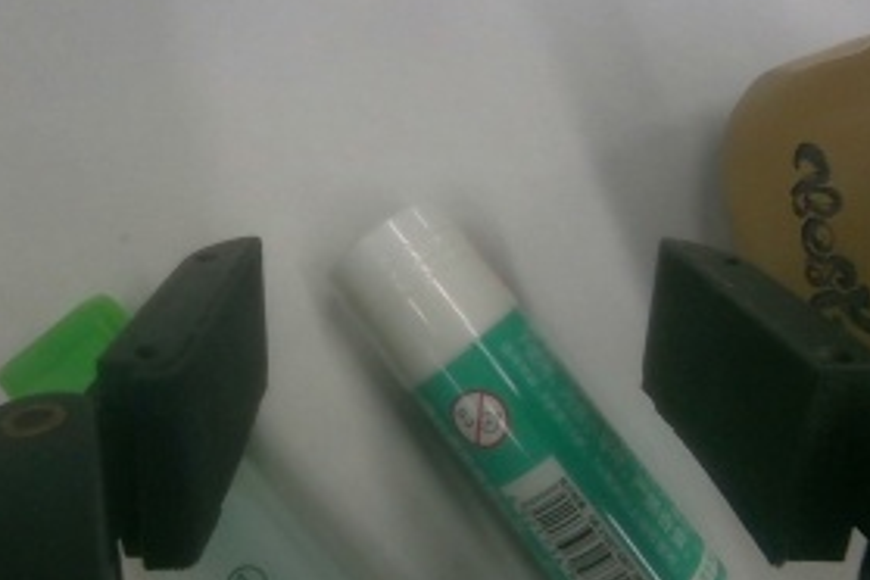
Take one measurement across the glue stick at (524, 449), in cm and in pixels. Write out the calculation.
Real size ≈ 2.4 cm
Edge pixels: (480, 487), (585, 399)
Size in the image = √((585 − 480)² + (487 − 399)²) = 137 px
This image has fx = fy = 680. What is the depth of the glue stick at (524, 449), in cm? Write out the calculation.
Distance from the camera = focal length × real size ÷ size in the image = 680 × 2.4 ÷ 137 = 11.9 cm
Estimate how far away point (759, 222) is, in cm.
13.2
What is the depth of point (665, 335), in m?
0.094
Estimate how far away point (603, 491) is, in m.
0.110
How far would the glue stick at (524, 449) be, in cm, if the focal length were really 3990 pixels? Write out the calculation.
Distance from the camera = focal length × real size ÷ size in the image = 3990 × 2.4 ÷ 137 = 69.9 cm
